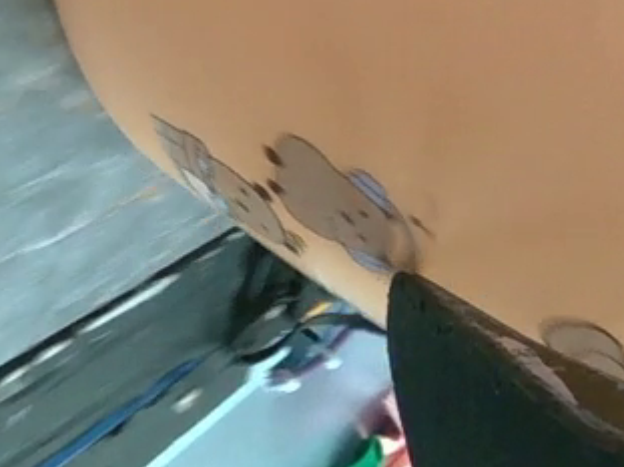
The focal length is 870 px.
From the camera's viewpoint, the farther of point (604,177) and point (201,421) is point (201,421).
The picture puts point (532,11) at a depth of 11 cm.
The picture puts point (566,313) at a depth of 13 cm.
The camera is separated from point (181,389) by 37 cm.
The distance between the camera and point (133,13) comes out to 16 cm.
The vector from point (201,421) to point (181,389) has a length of 6 cm.
